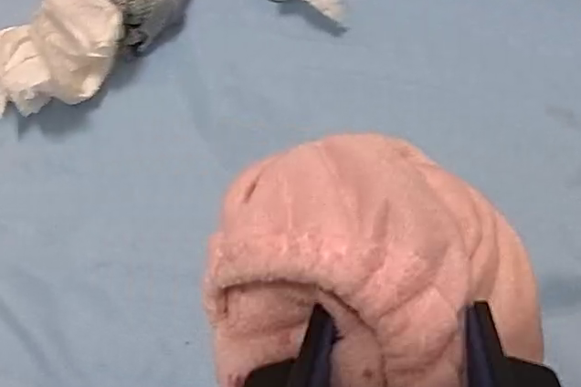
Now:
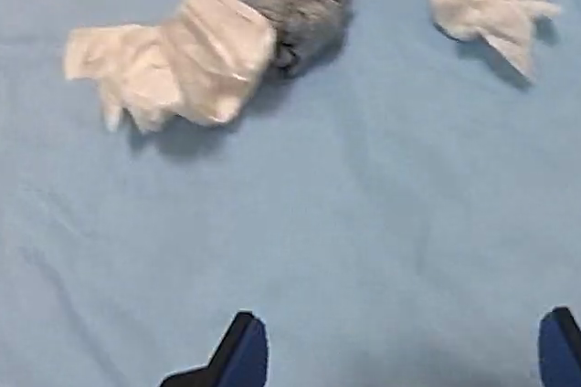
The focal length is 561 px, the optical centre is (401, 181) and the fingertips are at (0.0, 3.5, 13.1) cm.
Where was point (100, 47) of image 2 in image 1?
out of view
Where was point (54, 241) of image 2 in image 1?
out of view
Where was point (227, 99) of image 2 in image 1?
[90, 78]
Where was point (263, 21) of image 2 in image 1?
[111, 6]
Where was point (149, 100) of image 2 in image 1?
[25, 84]
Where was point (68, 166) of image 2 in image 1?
out of view
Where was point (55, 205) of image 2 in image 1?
out of view
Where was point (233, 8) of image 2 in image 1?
[86, 0]
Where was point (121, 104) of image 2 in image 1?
[4, 94]
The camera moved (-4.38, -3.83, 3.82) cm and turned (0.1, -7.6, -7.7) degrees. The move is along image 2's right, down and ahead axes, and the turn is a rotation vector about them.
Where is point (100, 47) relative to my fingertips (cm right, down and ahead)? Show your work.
Match in image 1: out of view, so can't triangulate
Depth by eye ≈ 23.9 cm
Right of the camera ≈ -14.6 cm
Down from the camera ≈ -6.5 cm
Offset = (right, down, depth) - fingertips = (-14.6, -6.5, 23.9) - (0.0, 3.5, 13.1) = (-14.6, -10.0, 10.8) cm
Would the fingertips close on that exact spot? no
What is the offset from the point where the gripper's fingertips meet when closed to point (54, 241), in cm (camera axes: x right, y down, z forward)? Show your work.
Match in image 1: out of view, so can't triangulate
Depth by eye ≈ 25.2 cm
Right of the camera ≈ -18.2 cm
Down from the camera ≈ 3.1 cm
Offset = (right, down, depth) - fingertips = (-18.2, 3.1, 25.2) - (0.0, 3.5, 13.1) = (-18.2, -0.4, 12.1) cm
Would the fingertips close on that exact spot? no
